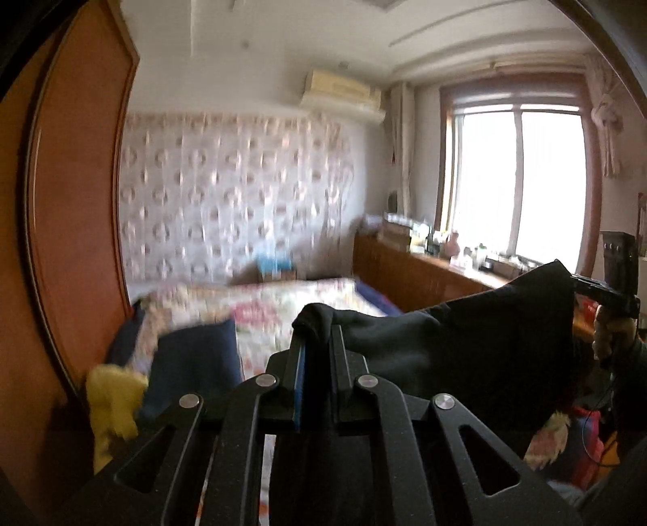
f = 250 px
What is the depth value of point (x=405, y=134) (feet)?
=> Around 6.8 feet.
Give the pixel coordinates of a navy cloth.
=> (x=193, y=365)
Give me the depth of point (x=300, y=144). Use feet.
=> Around 6.7 feet.
